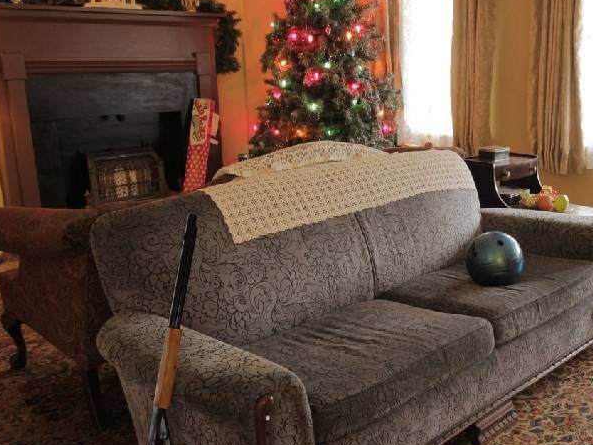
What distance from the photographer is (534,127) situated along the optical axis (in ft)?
16.1

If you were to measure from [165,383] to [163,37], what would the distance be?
4.32m

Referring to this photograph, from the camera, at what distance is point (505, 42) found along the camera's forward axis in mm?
5097

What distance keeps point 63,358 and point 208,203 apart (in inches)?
55.4

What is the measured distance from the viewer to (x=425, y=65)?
5.76 m

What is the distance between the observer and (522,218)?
304 cm

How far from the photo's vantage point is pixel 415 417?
6.48ft

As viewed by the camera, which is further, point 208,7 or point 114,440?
point 208,7

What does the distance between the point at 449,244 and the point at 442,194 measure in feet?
0.77

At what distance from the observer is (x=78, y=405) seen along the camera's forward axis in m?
2.82

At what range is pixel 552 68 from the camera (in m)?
4.67

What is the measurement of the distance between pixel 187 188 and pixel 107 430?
11.1 ft

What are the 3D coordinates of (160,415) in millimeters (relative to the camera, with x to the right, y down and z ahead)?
(-294, 435, 1561)

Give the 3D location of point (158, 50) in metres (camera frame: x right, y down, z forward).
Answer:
(-1.02, -1.33, 5.41)

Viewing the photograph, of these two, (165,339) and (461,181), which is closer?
(165,339)

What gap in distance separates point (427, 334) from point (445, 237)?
0.92 meters

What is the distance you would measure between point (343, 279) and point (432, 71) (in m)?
3.74

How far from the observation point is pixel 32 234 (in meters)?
2.52

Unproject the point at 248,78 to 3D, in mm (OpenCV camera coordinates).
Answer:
(-398, -1313, 6218)

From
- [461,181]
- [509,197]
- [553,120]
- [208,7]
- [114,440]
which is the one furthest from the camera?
[208,7]

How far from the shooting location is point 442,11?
555cm

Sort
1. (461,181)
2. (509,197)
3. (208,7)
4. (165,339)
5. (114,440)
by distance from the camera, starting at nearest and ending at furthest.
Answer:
(165,339)
(114,440)
(461,181)
(509,197)
(208,7)

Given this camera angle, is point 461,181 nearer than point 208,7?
Yes
